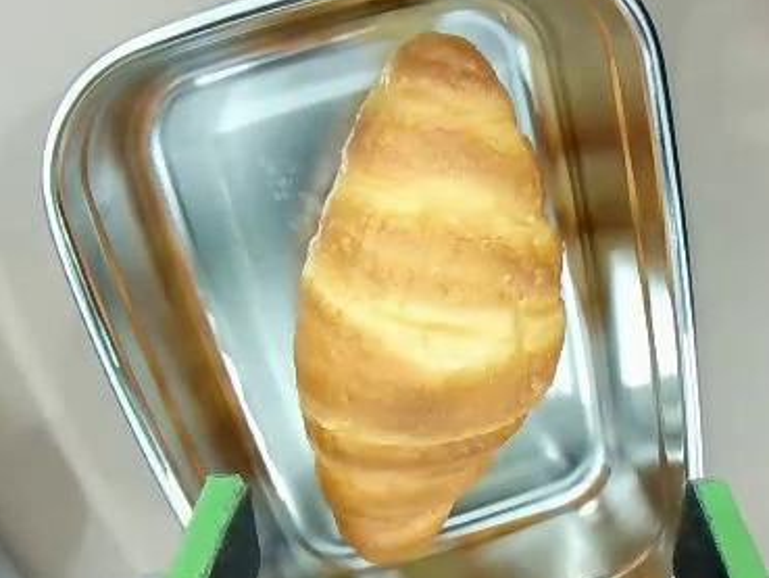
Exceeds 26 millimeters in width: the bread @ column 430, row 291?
yes
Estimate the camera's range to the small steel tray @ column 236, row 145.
I'd estimate 18.6 centimeters.
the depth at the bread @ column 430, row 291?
16.1 centimeters or so.
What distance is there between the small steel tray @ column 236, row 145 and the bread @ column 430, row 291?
Roughly 6.8 centimeters.
